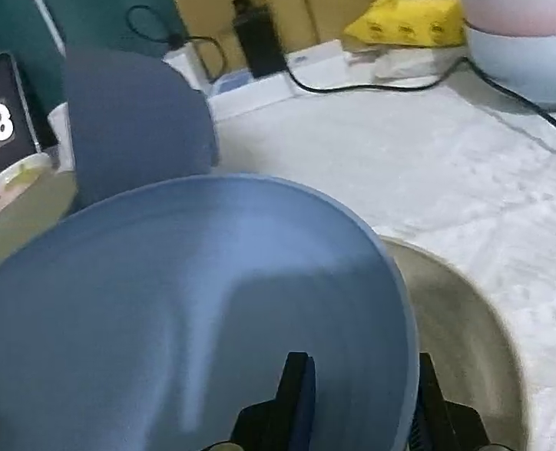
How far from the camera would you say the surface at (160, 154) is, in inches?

9.5 in.

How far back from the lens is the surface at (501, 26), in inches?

9.7 in.

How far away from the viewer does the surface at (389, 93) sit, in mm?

392 mm.

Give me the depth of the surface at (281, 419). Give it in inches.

3.6 in.

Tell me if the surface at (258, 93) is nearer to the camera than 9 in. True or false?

False.

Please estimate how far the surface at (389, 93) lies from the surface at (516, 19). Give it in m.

0.163 m.

